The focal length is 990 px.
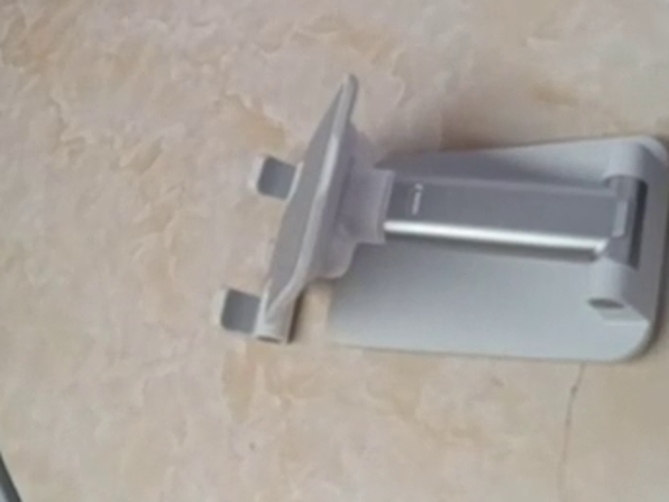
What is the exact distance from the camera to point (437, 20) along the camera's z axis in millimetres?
354

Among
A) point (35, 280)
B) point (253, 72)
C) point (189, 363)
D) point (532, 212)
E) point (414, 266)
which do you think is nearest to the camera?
point (532, 212)

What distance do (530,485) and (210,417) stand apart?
129 millimetres

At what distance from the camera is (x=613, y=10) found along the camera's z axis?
30.5 cm

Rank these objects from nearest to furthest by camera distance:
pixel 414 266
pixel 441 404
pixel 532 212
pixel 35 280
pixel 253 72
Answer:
1. pixel 532 212
2. pixel 441 404
3. pixel 414 266
4. pixel 253 72
5. pixel 35 280

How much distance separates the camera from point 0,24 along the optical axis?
595 millimetres

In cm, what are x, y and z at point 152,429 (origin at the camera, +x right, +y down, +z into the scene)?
(-6.8, 6.7, 36.6)

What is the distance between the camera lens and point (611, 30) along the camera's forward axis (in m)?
0.303

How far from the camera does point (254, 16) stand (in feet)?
1.392

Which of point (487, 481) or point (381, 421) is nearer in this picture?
point (487, 481)

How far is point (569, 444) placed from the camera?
0.263m

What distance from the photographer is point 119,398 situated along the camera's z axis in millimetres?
384

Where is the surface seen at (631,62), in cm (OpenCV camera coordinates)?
(9.1, -5.7, 29.4)

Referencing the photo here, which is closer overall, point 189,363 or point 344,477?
point 344,477

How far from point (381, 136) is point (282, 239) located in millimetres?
79

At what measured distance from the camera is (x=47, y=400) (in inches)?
16.25

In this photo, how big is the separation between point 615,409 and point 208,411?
5.98 inches

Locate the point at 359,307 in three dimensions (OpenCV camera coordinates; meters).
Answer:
(0.008, 0.018, 0.325)

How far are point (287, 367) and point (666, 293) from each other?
0.431ft

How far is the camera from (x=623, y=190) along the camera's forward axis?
0.251 m

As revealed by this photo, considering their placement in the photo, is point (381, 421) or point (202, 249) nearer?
point (381, 421)

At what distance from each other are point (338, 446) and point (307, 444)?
0.042 feet

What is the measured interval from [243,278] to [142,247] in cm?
6.7
